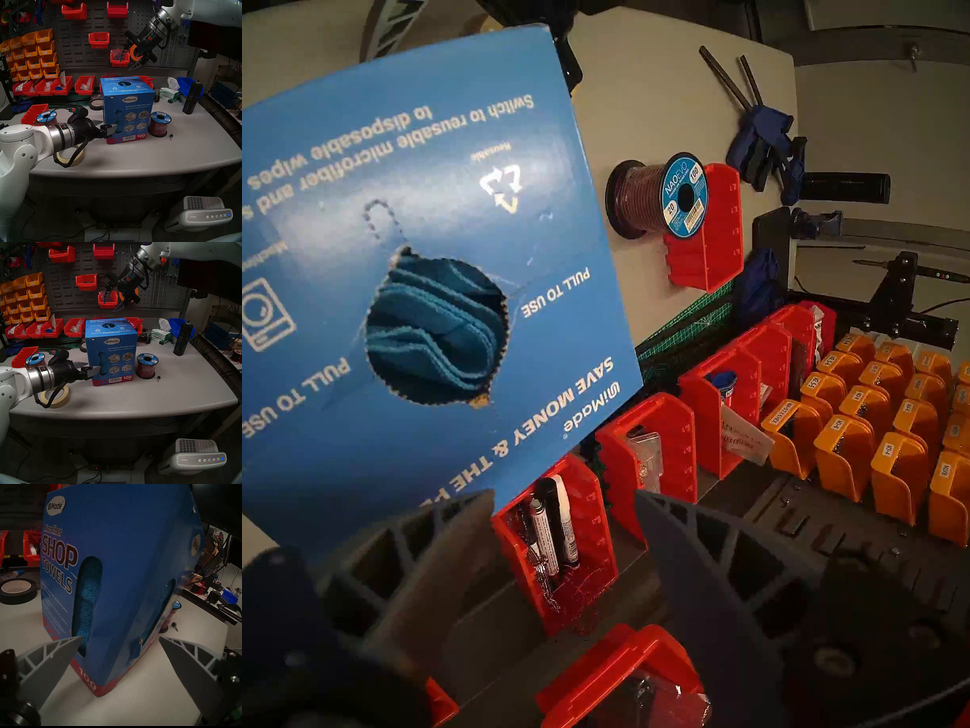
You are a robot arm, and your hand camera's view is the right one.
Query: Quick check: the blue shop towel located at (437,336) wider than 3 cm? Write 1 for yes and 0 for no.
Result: 1
